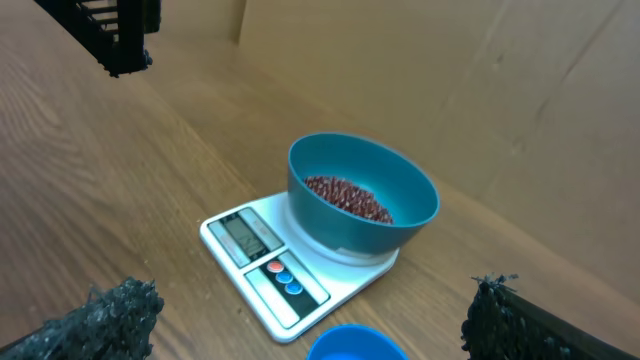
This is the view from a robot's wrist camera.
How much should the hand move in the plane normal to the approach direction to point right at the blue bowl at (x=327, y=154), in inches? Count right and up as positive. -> [0.4, -2.9]
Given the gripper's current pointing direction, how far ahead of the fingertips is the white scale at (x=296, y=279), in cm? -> 17.2
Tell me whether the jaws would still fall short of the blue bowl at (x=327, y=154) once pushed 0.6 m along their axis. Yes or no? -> No
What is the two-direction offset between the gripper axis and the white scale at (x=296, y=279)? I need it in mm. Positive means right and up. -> [-21, -147]
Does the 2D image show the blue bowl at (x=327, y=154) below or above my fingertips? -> Above
